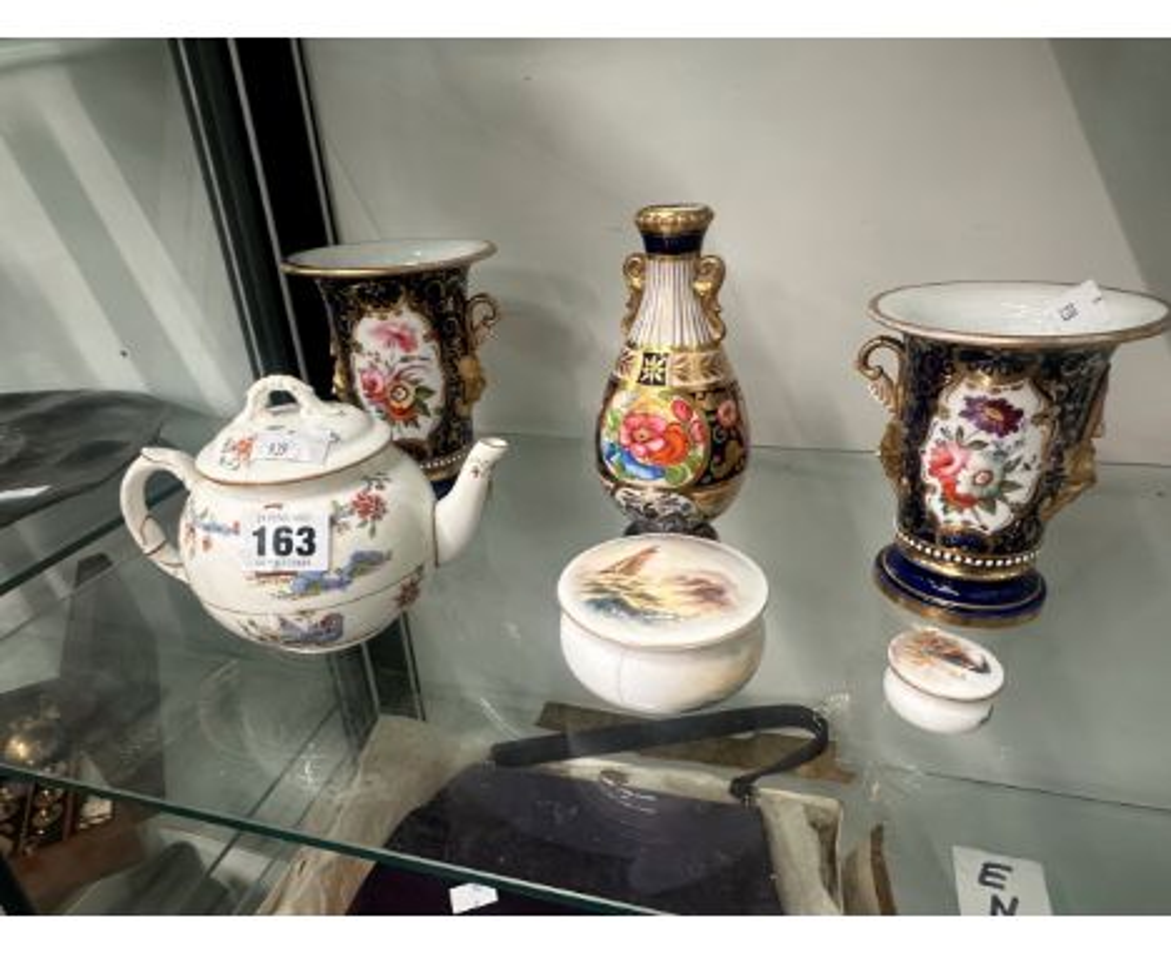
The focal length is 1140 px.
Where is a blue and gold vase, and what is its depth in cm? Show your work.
Pixel: (671, 384)
Edge pixels: (671, 529), (674, 206)
Size in the image = √((674 − 671)² + (529 − 206)²) = 323 px
Physical size ≈ 17.4 cm
Distance = focal length × physical size ÷ size in the image = 1140 × 17.4 ÷ 323 = 61.4 cm
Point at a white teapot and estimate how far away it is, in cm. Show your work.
Pixel: (309, 521)
Edge pixels: (123, 516), (474, 521)
Size in the image = √((474 − 123)² + (521 − 516)²) = 351 px
Physical size ≈ 16.9 cm
Distance = focal length × physical size ÷ size in the image = 1140 × 16.9 ÷ 351 = 54.9 cm
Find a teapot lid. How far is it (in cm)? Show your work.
Pixel: (291, 436)
Edge pixels: (201, 451), (386, 424)
Size in the image = √((386 − 201)² + (451 − 424)²) = 187 px
Physical size ≈ 9.0 cm
Distance = focal length × physical size ÷ size in the image = 1140 × 9.0 ÷ 187 = 54.9 cm
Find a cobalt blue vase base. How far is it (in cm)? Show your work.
Pixel: (959, 594)
Edge pixels: (874, 576), (1039, 609)
Size in the image = √((1039 − 874)² + (609 − 576)²) = 168 px
Physical size ≈ 8.9 cm
Distance = focal length × physical size ÷ size in the image = 1140 × 8.9 ÷ 168 = 60.4 cm
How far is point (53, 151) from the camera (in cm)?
73.4
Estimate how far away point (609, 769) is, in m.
0.59
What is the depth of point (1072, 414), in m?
0.55
